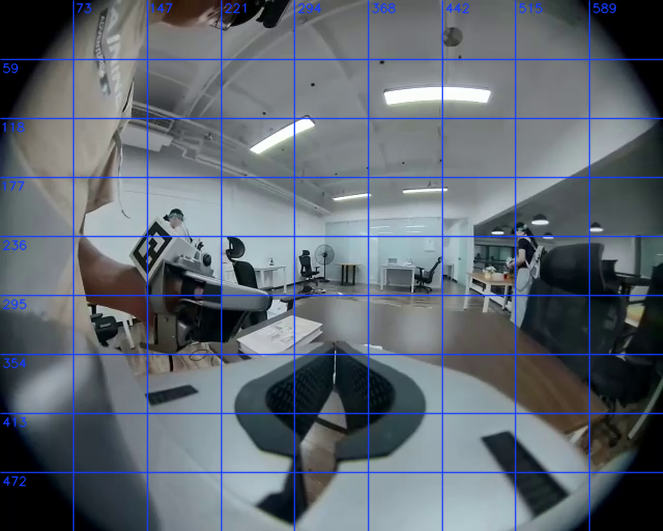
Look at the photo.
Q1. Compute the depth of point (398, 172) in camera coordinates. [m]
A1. 3.95 m

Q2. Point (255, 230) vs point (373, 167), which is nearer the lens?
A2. point (255, 230)

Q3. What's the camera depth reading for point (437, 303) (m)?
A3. 3.10 m

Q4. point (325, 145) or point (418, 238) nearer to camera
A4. point (325, 145)

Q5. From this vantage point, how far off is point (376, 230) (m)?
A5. 5.36 m

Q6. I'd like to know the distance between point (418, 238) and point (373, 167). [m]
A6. 2.64 m

